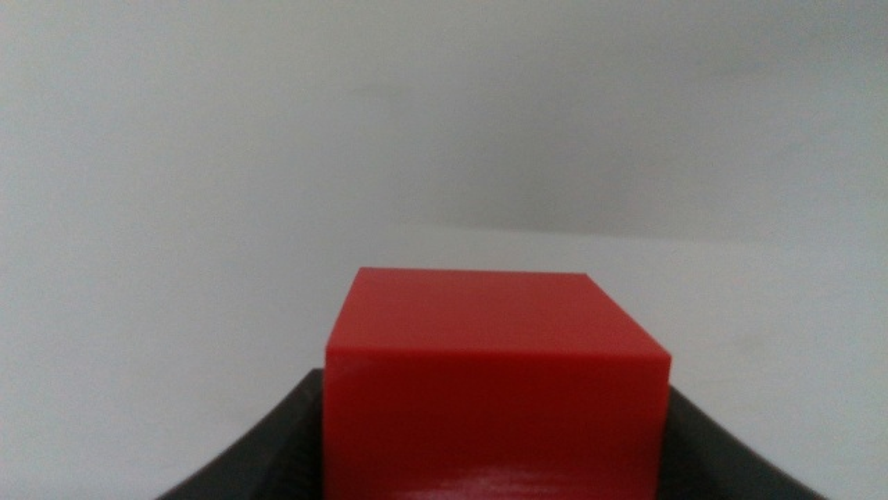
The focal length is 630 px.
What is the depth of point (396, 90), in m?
0.209
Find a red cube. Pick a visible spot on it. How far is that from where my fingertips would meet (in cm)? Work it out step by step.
Where the fingertips would meet: pixel (479, 416), depth ≈ 11.9 cm
Red cube: pixel (497, 374), depth ≈ 9.9 cm
Ahead = object depth - fingertip depth = 9.9 - 11.9 = -2.0 cm
Right of the fingertips ≈ 0.2 cm
Down from the fingertips ≈ -1.2 cm
Straight-line distance = √(ahead² + right² + down²) = √((-2.0)² + 0.2² + (-1.2)²) = 2.3 cm
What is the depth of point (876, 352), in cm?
20.8
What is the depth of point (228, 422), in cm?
20.9
